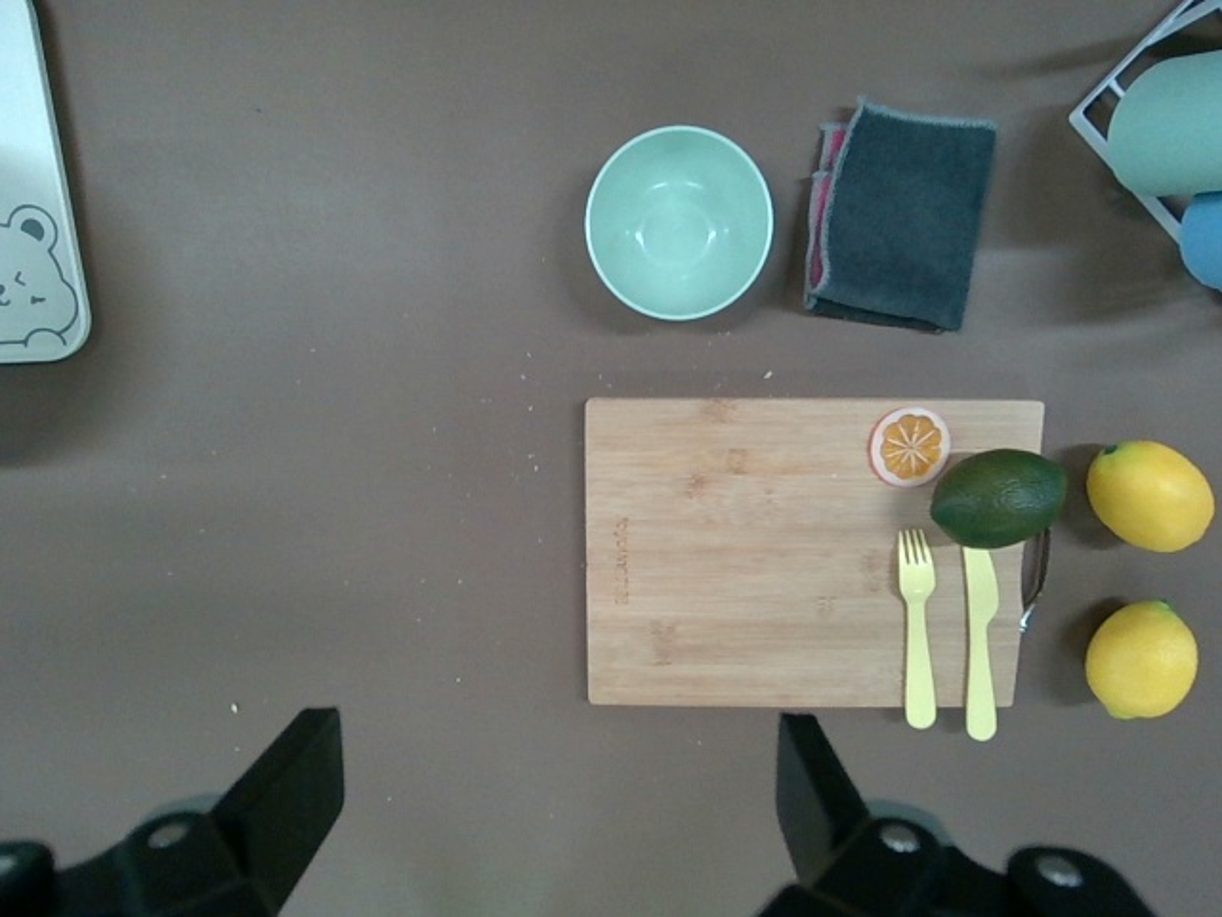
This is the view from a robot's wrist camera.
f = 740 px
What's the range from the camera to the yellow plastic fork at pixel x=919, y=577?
536 mm.
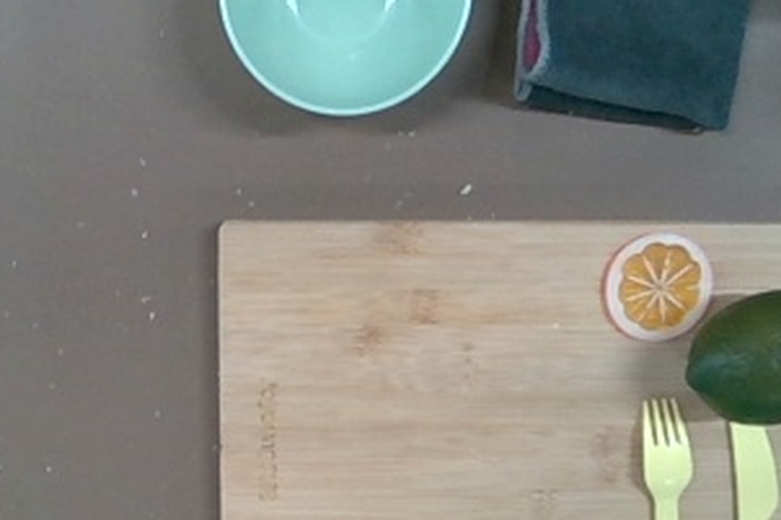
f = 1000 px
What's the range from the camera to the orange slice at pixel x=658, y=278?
525 mm.
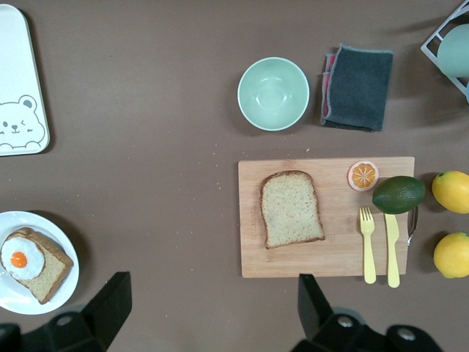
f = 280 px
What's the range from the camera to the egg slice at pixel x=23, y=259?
560 mm.
